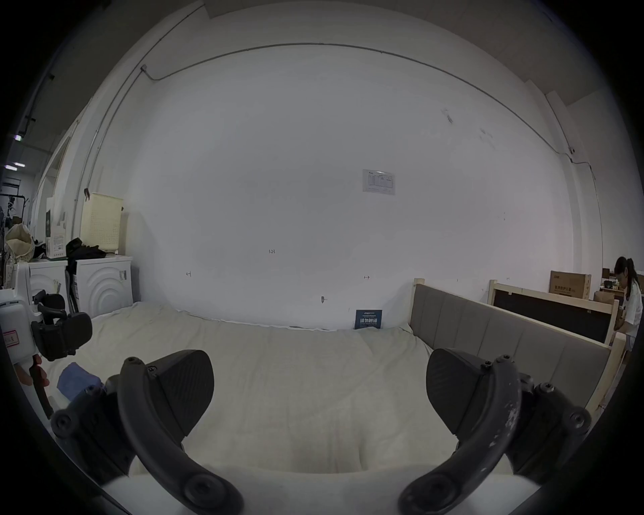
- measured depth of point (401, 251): 1.182 m.
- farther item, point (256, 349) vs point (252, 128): Point (252, 128).
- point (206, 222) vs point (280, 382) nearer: Point (280, 382).
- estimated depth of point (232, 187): 1.137 m.
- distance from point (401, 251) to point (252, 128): 1.364 m.
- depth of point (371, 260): 1.179 m.
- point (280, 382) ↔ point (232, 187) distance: 1.164 m.
